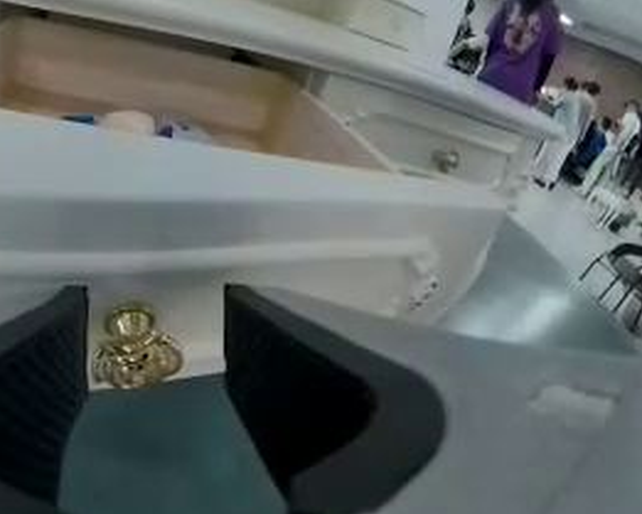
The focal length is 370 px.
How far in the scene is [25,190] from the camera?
79 millimetres

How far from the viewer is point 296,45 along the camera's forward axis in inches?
12.34

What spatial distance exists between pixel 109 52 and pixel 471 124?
0.455 metres

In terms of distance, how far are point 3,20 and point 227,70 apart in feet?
0.782

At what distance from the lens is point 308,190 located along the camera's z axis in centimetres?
14.0

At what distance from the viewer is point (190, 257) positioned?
120 millimetres

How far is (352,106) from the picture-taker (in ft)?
1.344

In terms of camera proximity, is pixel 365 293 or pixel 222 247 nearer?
pixel 222 247

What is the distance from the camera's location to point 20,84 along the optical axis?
0.257m

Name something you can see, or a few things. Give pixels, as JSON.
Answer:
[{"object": "brass knob", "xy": [136, 347]}]

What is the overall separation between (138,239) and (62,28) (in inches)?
11.81

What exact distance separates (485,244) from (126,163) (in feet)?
0.704

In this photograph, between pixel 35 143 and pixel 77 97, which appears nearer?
pixel 35 143

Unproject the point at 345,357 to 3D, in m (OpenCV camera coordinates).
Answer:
(0.006, 0.021, 0.087)

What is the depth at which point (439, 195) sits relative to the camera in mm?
194

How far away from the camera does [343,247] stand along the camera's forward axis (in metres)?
0.163

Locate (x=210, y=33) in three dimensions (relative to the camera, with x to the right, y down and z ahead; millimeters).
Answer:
(-83, -184, 264)

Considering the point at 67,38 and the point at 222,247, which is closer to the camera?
the point at 222,247
